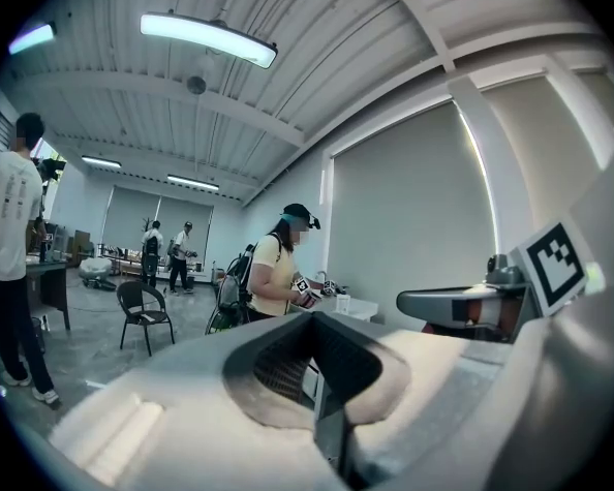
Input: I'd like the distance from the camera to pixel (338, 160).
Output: About 74.4 inches.
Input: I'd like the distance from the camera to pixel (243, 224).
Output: About 194.0 inches.
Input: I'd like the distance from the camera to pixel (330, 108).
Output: About 58.6 inches.
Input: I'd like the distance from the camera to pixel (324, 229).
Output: About 72.9 inches.
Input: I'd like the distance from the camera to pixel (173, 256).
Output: About 117.8 inches.
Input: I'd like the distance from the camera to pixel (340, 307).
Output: About 39.4 inches.
